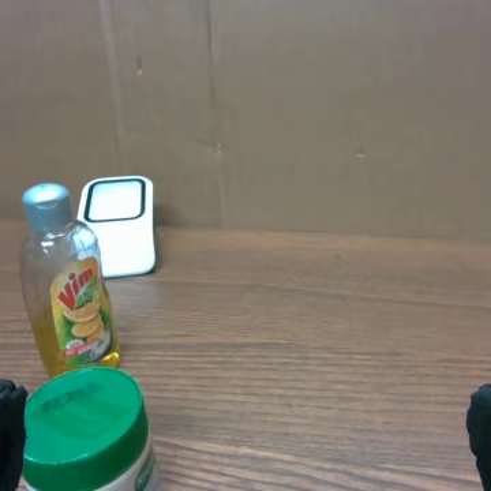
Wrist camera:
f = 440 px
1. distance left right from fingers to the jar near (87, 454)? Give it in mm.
Maybe 81 millimeters to the left.
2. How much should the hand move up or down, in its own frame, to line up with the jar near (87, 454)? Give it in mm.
The gripper should go 106 millimeters down.
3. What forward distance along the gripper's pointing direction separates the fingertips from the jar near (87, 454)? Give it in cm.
Roughly 7.5 centimeters.
